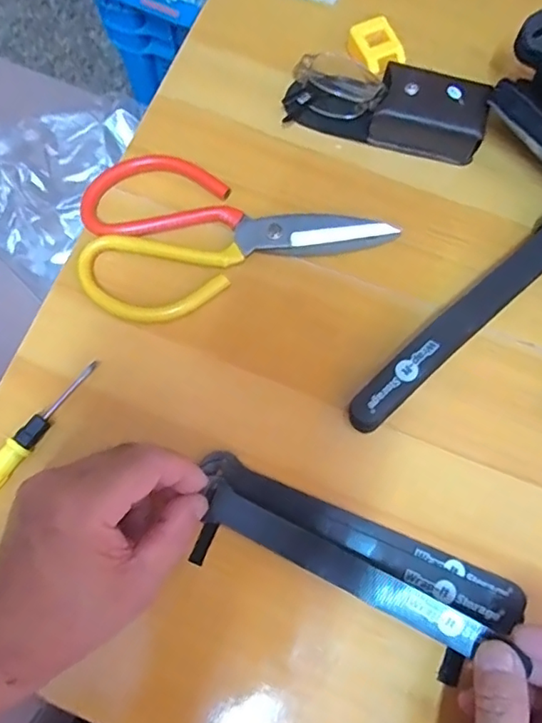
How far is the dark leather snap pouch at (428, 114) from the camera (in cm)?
38.5
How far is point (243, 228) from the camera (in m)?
0.364
